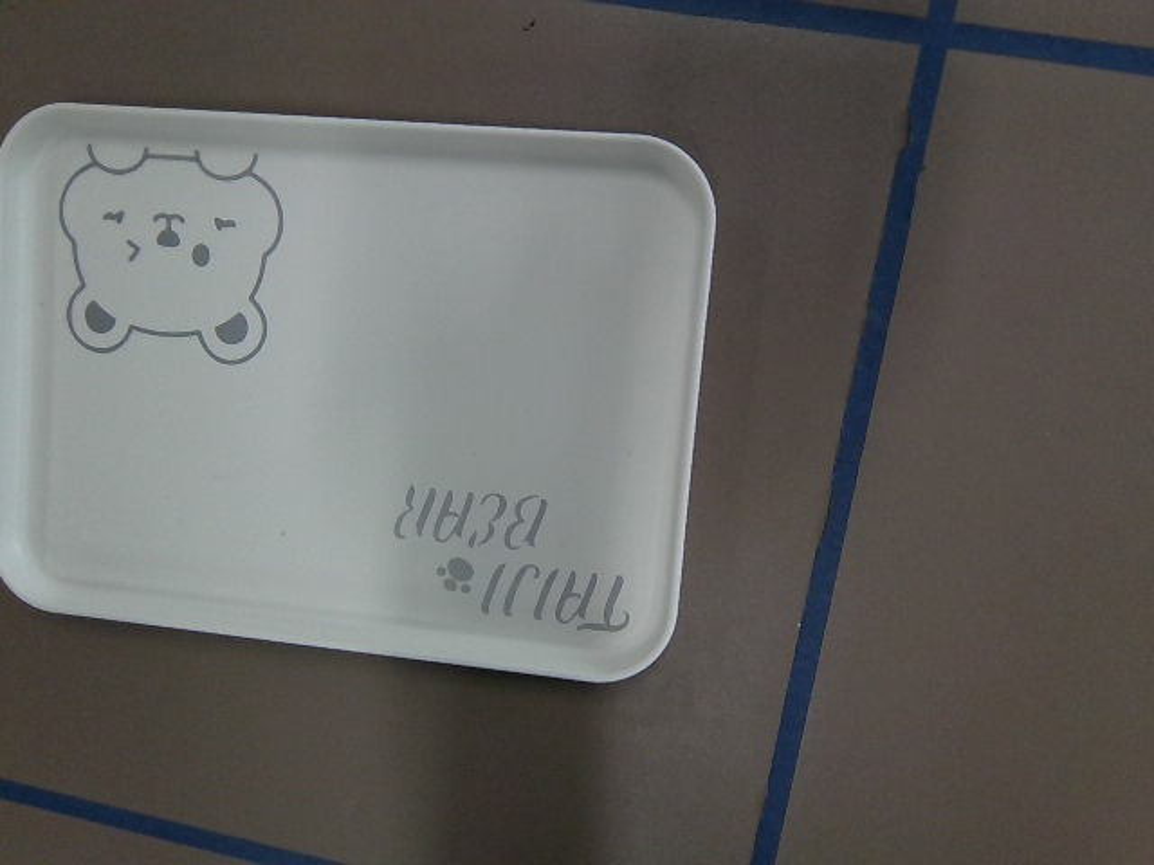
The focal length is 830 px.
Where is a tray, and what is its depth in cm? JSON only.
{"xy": [350, 379], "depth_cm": 35.9}
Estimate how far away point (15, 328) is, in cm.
36.9
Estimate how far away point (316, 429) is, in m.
0.362
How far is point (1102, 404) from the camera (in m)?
0.327
